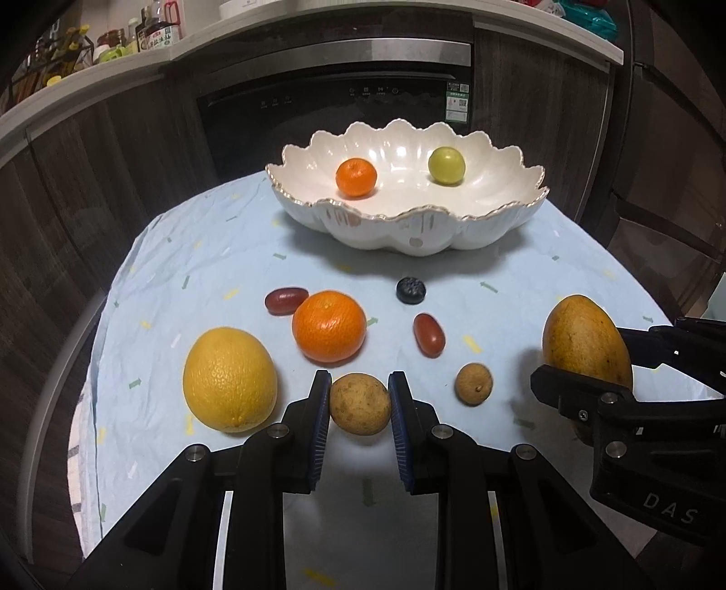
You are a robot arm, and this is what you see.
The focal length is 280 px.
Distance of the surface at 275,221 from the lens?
11.5in

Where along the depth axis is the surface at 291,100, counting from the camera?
17.2in

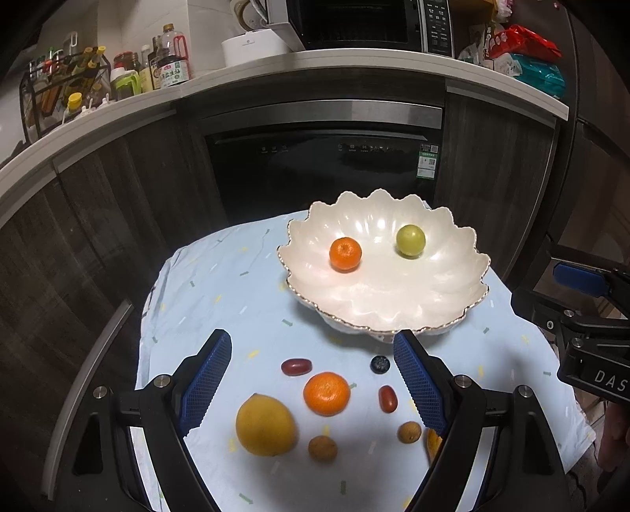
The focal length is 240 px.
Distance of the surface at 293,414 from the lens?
8.5in

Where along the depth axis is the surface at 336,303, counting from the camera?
12.1in

